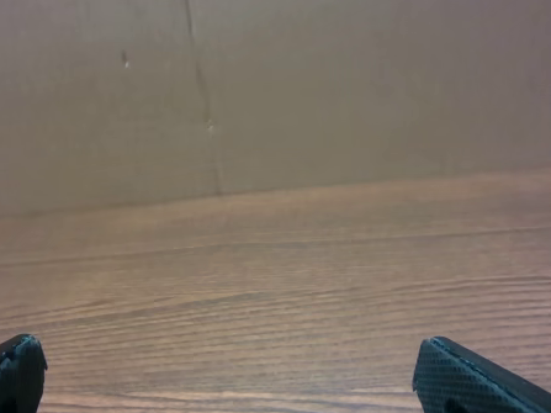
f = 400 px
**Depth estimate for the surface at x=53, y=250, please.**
0.532 metres

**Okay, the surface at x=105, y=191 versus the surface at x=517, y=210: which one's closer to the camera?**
The surface at x=517, y=210

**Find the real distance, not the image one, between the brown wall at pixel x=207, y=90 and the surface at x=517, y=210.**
0.426 metres

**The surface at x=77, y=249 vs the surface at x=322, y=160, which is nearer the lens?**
The surface at x=77, y=249

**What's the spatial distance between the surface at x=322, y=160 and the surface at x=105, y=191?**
0.354 metres

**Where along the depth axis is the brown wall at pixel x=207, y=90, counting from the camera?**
0.568 metres

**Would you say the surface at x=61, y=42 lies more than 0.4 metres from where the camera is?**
Yep

